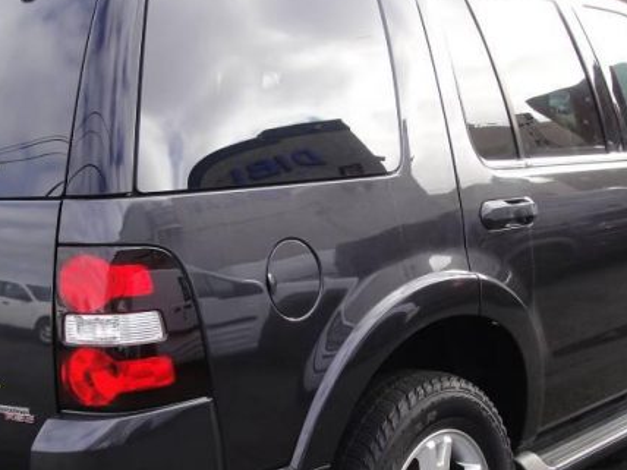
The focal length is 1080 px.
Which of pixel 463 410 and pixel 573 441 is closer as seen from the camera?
pixel 463 410

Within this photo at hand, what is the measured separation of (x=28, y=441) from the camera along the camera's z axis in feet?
7.49

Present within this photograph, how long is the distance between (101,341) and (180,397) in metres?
0.21

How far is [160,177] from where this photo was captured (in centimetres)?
233

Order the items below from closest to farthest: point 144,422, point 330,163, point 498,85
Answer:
1. point 144,422
2. point 330,163
3. point 498,85

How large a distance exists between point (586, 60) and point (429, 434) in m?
1.65

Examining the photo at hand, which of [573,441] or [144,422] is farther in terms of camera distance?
[573,441]

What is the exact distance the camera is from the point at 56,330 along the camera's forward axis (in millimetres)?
2246

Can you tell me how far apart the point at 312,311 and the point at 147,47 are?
0.70 m

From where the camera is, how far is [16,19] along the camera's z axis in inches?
100

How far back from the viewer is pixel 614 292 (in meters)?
3.64

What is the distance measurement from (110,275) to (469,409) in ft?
3.80

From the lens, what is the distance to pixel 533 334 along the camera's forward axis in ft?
10.6

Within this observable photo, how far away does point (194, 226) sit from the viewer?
2332 mm

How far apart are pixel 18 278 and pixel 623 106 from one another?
8.06 ft

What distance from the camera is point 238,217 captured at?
2417mm

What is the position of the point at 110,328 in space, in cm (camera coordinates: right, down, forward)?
(-42, 19, 222)

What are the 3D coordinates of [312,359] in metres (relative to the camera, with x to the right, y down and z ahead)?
(0.00, 0.29, 2.51)

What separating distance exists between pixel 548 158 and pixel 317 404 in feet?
4.43

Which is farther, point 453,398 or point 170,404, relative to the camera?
point 453,398

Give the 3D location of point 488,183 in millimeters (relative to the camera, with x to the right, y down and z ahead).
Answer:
(504, -146, 3141)

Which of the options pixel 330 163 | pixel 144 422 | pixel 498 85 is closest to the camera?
pixel 144 422

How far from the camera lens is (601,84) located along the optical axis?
3.87 metres
